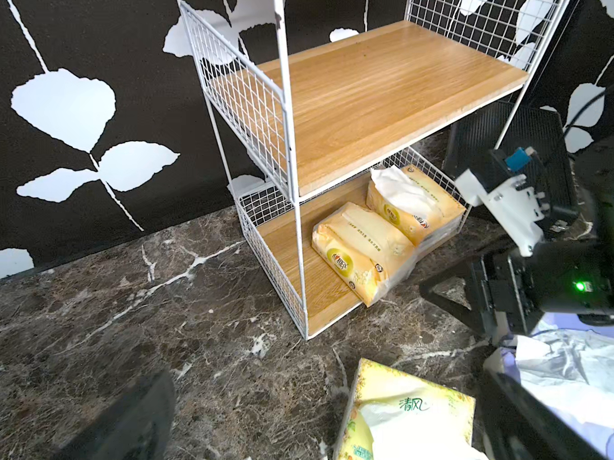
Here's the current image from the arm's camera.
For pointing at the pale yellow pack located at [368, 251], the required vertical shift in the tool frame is down.
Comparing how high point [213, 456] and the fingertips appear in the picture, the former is lower.
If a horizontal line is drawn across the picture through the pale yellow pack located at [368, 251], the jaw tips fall below it.
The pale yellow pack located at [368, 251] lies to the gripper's right.
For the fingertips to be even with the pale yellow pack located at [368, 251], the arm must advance 0.27m.
